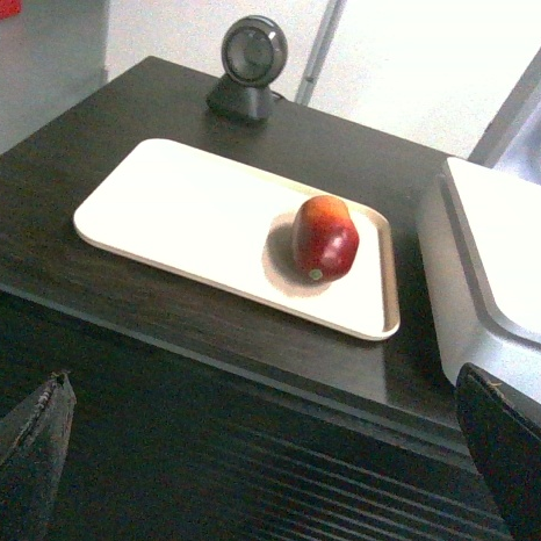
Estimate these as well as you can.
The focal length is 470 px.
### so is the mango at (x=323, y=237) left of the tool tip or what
no

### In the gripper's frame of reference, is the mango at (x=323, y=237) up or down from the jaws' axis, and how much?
down: 10 centimeters

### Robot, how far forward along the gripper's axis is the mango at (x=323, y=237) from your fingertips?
30 centimeters

